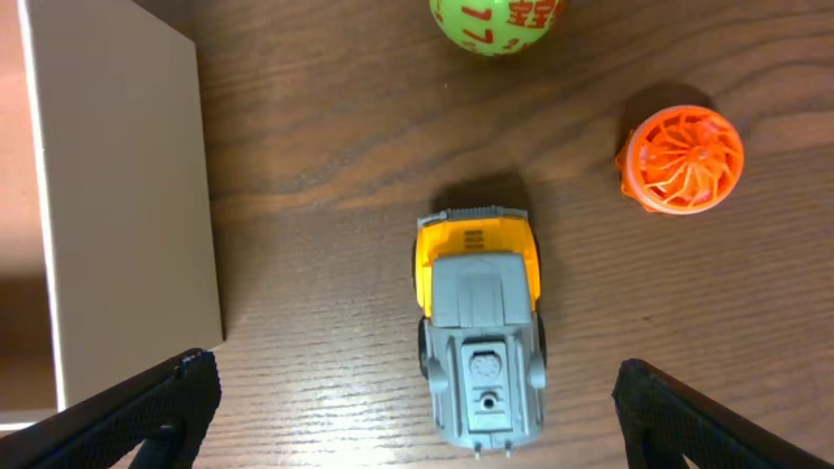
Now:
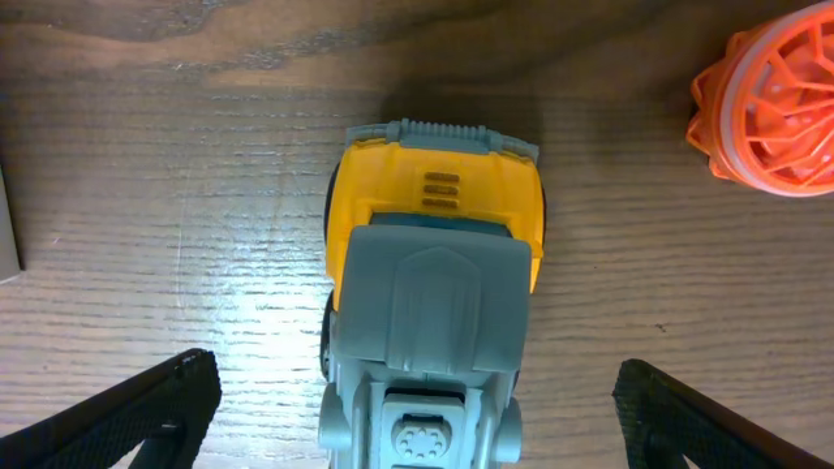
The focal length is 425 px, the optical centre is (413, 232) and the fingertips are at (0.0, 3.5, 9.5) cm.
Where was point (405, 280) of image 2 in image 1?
[463, 281]
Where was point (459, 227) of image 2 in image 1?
[486, 254]
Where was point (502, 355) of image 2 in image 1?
[519, 313]
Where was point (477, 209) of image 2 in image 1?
[495, 246]
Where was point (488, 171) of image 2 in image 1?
[497, 226]
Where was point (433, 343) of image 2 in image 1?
[481, 312]
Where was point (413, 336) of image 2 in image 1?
[471, 309]
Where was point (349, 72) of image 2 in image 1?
[412, 190]
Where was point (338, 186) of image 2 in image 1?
[418, 247]
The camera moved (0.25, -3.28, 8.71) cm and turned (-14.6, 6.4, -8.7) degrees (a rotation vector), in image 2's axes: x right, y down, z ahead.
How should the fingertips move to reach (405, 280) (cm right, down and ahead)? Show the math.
In image 1: (463, 281)
Lens distortion: small
Corrected for the turn = (463, 281) rotated by (14.6, -6.4, 8.7) degrees = (416, 176)
Shift in y = 176 − 280 = -104 px
Pixels from centre = 176 − 232 = -56 px
Depth = (focal length × move down − pixels from centre × move ahead) / shift = (425 × (-3.28) − (-56) × 8.71) / (-104) = (-1394 − (-487.76)) / (-104) = -906.24 / (-104) = 8.7 cm
Right of the camera = (x − centre x) × depth / focal length = (405 − 413) × 8.7 / 425 = -0.2 cm
Down from the camera = (y − centre y) × depth / focal length = (280 − 232) × 8.7 / 425 = 1.0 cm
Offset = (right, down, depth) − fingertips = (-0.2, 1.0, 8.7) − (0.0, 3.5, 9.5) = (-0.2, -2.5, -0.8) cm
Between the fingers? no
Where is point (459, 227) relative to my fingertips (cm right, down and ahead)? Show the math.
In image 1: (486, 254)
Lens distortion: small
Corrected for the turn = (486, 254) rotated by (14.6, -6.4, 8.7) degrees = (443, 153)
Shift in y = 153 − 227 = -74 px
Pixels from centre = 153 − 232 = -79 px
Depth = (focal length × move down − pixels from centre × move ahead) / shift = (425 × (-3.28) − (-79) × 8.71) / (-74) = (-1394 − (-688.09)) / (-74) = -705.91 / (-74) = 9.5 cm
Right of the camera = (x − centre x) × depth / focal length = (459 − 413) × 9.5 / 425 = 1.0 cm
Down from the camera = (y − centre y) × depth / focal length = (227 − 232) × 9.5 / 425 = -0.1 cm
Offset = (right, down, depth) − fingertips = (1.0, -0.1, 9.5) − (0.0, 3.5, 9.5) = (1.0, -3.6, 0.0) cm
Between the fingers? no
